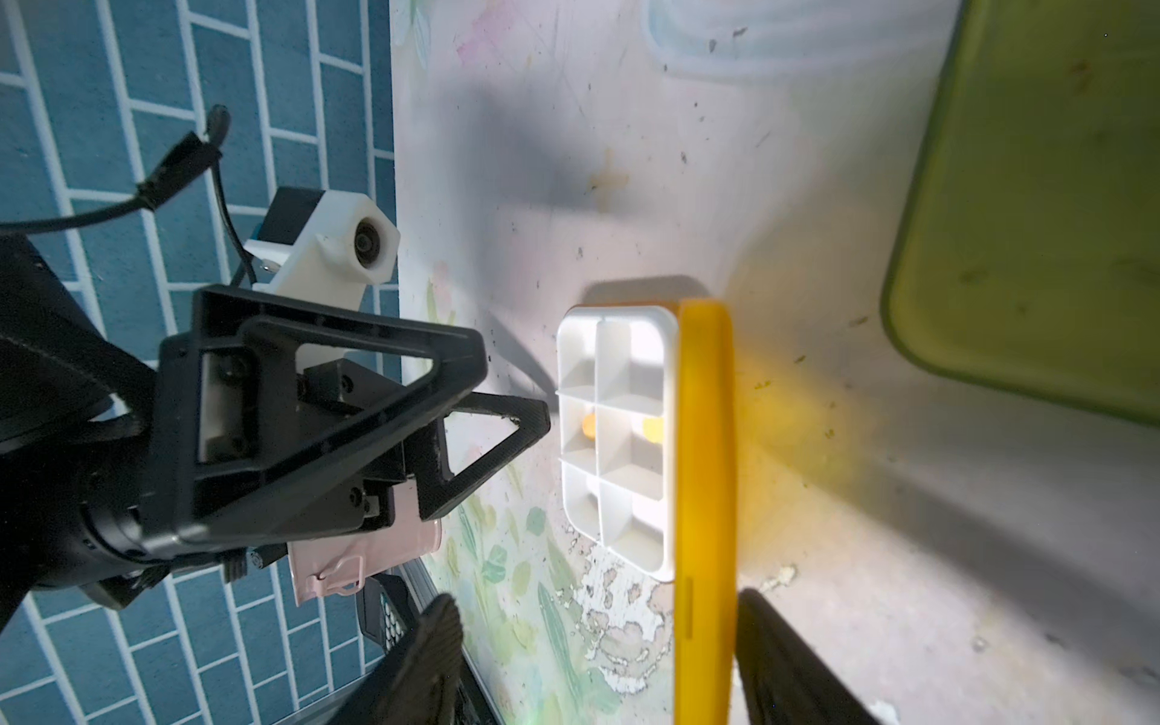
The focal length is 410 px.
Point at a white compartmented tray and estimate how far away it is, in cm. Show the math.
Location: (614, 343)
Endpoints: (614, 553), (618, 307)
Apparent span = sqrt((618 - 614)**2 + (553 - 307)**2) = 246 px
True span ~ 9.5 cm
Depth = focal length * true span / apparent span = 410 * 9.5 / 246 = 15.8 cm
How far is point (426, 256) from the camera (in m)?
0.33
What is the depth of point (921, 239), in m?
0.09
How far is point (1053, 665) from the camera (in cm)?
8.4
